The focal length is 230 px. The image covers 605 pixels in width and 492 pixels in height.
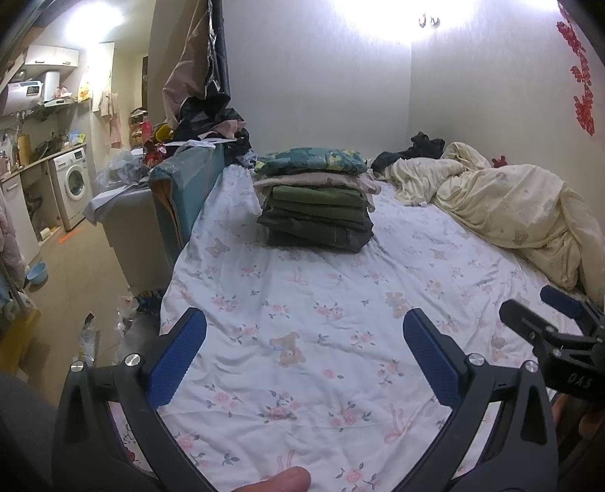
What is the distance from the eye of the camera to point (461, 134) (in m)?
1.133

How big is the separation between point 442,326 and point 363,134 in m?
1.684

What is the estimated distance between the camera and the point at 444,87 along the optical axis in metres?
1.139

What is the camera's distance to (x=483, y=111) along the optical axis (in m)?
0.900

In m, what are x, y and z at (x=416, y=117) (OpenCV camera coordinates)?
(0.930, -1.033, 1.541)

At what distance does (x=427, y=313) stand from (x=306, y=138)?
61.04 inches

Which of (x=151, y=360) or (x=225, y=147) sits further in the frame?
(x=225, y=147)

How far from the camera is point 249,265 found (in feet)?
1.707

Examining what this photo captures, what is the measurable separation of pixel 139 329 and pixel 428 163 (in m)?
1.497

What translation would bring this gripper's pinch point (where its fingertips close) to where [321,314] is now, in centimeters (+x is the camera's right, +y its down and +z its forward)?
(3.4, 9.4, 28.0)

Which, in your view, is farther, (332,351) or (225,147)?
(225,147)

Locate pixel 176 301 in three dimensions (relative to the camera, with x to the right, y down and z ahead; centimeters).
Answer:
(-24.3, 11.1, 38.9)

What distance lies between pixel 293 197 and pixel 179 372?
0.495 m

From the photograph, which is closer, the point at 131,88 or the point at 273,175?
the point at 273,175

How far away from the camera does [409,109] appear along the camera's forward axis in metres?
1.595

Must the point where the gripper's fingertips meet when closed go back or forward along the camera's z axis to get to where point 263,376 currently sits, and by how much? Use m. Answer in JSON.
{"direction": "forward", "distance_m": 0.159}

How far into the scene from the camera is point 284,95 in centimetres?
143.0

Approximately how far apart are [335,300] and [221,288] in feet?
0.751

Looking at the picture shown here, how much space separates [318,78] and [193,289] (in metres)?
1.658

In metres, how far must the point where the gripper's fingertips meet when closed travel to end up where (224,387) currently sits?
0.235

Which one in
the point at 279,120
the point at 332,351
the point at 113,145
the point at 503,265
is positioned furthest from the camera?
the point at 113,145

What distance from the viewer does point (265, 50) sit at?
121.3 centimetres

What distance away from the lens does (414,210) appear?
33.09 inches

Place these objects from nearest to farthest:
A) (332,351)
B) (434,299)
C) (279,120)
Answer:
(332,351), (434,299), (279,120)

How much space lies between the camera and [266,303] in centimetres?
42.2

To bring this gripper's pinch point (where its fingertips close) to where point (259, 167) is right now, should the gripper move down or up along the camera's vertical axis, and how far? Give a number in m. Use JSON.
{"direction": "up", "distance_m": 0.234}

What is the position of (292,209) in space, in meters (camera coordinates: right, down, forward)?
(-0.027, -0.083, 0.558)
